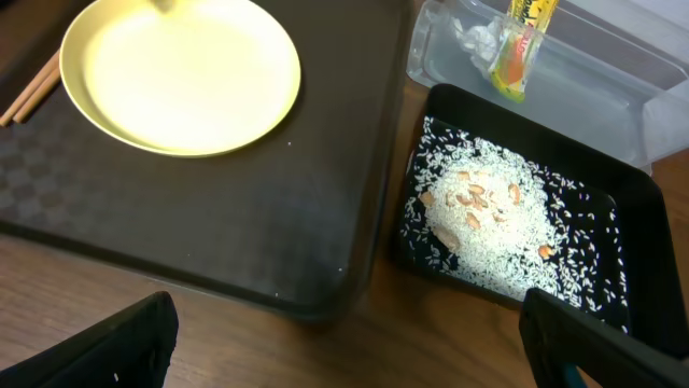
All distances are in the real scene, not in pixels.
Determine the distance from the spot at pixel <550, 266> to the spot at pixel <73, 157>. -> 415 millimetres
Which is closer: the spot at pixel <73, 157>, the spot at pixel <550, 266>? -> the spot at pixel <73, 157>
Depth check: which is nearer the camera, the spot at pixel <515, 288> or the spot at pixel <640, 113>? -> the spot at pixel <515, 288>
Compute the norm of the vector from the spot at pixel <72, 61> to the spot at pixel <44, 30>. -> 42 millimetres
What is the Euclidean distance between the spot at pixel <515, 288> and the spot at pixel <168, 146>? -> 320 millimetres
